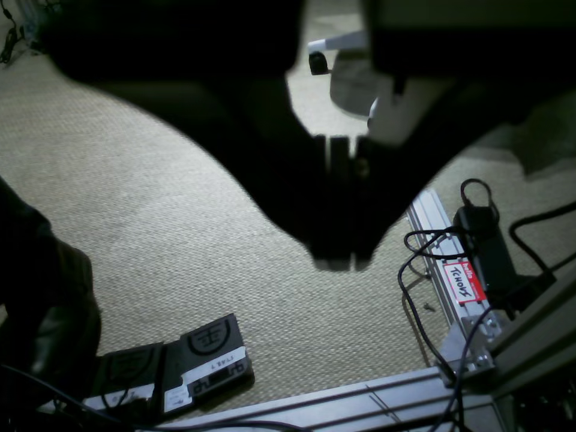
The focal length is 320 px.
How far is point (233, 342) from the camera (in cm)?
52.5
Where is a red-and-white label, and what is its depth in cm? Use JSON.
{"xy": [464, 282], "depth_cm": 58.4}
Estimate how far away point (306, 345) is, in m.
0.562
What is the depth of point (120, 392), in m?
0.482
